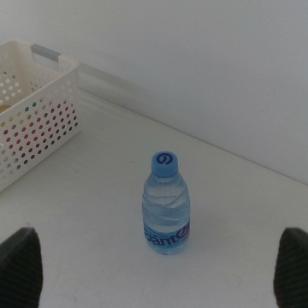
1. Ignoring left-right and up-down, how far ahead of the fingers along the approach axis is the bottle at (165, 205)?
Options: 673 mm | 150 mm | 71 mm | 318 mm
318 mm
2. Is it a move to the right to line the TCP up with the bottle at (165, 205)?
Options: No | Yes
Yes
